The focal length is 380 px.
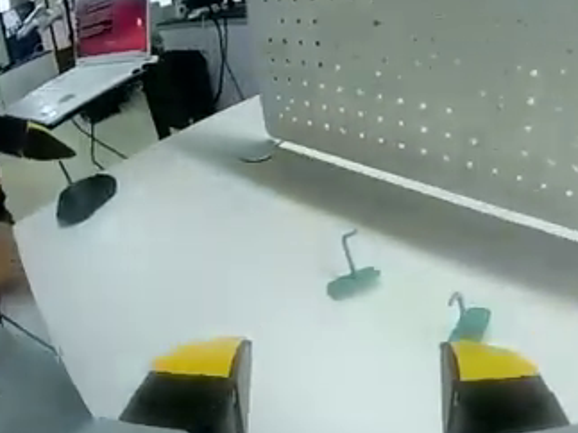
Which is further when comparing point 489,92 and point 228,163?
point 228,163

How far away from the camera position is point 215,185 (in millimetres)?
469

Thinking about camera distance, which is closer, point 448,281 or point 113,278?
point 448,281

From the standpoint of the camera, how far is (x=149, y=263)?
1.199 feet

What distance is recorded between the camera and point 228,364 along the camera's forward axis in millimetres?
93

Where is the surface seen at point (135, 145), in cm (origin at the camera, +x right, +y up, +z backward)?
(-114.9, 48.6, -261.0)

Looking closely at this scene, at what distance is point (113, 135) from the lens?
2877mm

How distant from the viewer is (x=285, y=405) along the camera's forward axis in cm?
23.1

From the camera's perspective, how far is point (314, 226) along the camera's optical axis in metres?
0.379

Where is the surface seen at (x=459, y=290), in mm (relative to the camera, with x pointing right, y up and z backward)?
(134, -63, -280)

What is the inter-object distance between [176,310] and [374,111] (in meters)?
0.278

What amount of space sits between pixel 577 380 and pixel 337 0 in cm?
39.6

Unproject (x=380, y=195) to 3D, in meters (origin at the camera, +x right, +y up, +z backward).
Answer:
(0.098, 0.022, -0.401)

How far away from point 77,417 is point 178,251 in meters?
0.198

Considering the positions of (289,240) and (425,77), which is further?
(289,240)

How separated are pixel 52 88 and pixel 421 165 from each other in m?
0.770

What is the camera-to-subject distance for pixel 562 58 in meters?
0.216

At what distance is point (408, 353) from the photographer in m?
0.247

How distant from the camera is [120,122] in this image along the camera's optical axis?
3.085 m

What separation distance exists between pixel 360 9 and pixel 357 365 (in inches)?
12.36

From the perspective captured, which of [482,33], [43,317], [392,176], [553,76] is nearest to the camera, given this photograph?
[553,76]

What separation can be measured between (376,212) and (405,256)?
0.234 feet

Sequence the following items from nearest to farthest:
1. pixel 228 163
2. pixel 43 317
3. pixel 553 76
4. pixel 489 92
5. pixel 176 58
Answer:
pixel 553 76
pixel 489 92
pixel 43 317
pixel 228 163
pixel 176 58
